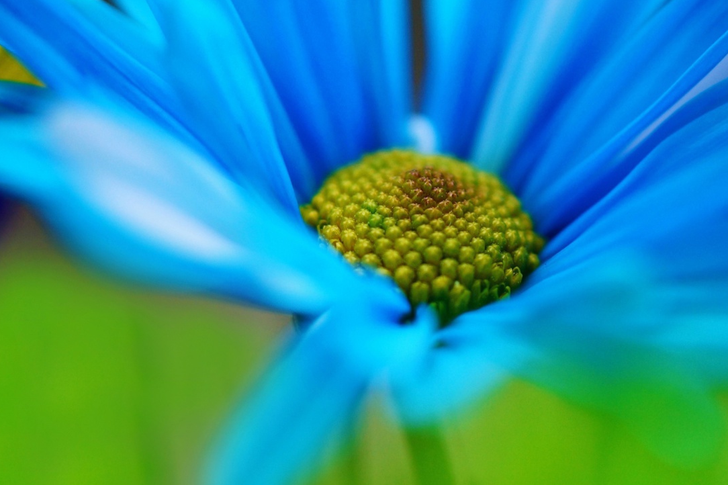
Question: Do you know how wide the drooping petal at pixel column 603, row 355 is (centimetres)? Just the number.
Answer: 0.9

